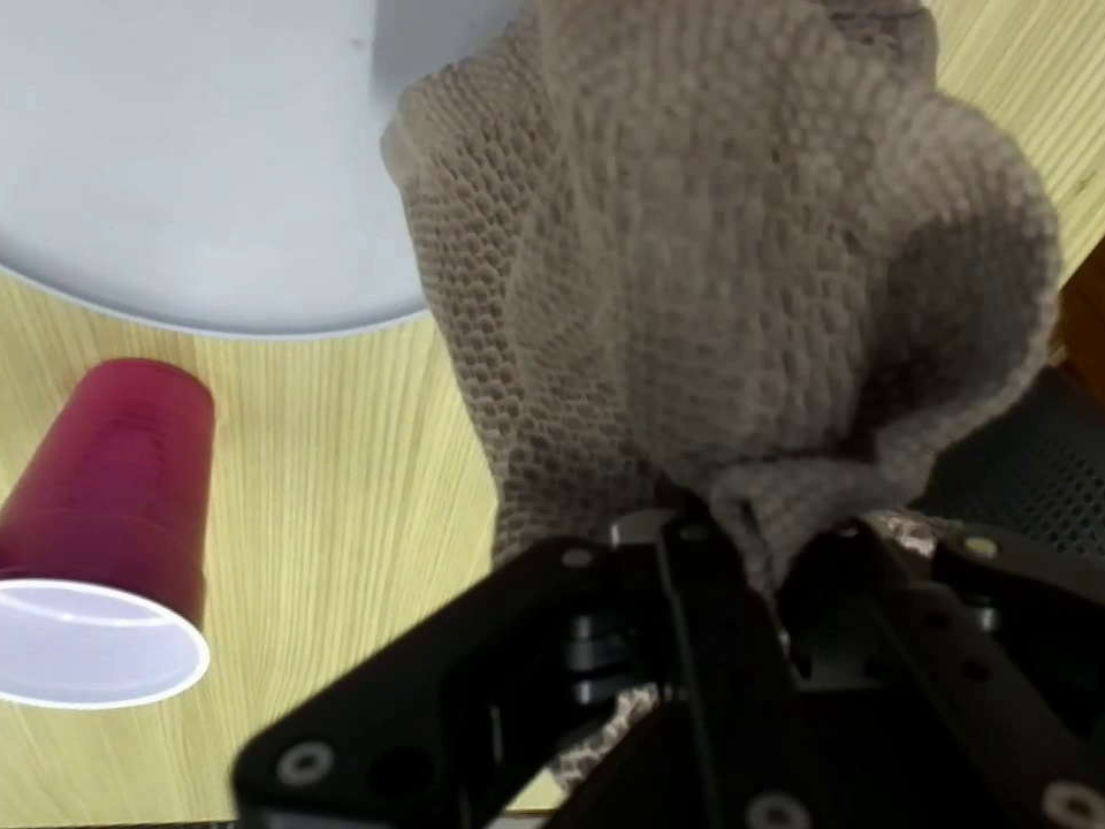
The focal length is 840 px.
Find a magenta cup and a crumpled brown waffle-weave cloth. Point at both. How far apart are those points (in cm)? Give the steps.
Magenta cup: pixel (99, 495), depth ≈ 29.9 cm
Crumpled brown waffle-weave cloth: pixel (734, 229), depth ≈ 13.1 cm
Difference across the image ≈ 20.1 cm
Depth difference = 29.9 − 13.1 = 16.8 cm
Total distance = √(difference across the image² + depth difference²) = √(20.1² + 16.8²) = 26.2 cm
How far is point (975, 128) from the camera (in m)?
0.123
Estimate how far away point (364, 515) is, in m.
0.454
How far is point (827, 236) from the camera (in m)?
0.130
